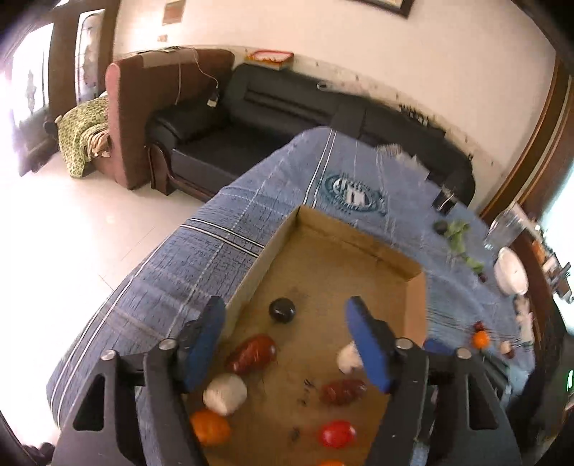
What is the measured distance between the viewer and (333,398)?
15.1 cm

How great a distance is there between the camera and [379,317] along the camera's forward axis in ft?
0.79

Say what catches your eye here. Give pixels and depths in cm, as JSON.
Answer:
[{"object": "dark plum", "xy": [282, 310], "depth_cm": 20.3}]

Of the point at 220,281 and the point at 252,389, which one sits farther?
the point at 220,281

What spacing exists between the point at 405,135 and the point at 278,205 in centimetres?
119.1

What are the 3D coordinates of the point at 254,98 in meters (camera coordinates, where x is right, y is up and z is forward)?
(-0.208, 0.929, 1.215)

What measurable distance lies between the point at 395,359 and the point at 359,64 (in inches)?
64.17

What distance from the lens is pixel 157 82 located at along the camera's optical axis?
85.4 cm

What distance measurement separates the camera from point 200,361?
0.224 ft

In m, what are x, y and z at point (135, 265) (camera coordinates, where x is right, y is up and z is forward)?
(-0.780, -0.127, 0.944)

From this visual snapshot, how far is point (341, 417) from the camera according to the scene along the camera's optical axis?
0.15m

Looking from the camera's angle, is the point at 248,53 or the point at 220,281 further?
the point at 248,53

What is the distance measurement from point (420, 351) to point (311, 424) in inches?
5.81

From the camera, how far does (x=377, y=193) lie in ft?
1.44

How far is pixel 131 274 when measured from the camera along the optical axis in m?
0.20

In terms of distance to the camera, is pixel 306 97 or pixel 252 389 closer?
pixel 252 389

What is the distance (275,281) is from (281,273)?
0.01 metres

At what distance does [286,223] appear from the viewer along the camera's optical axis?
25.9 centimetres
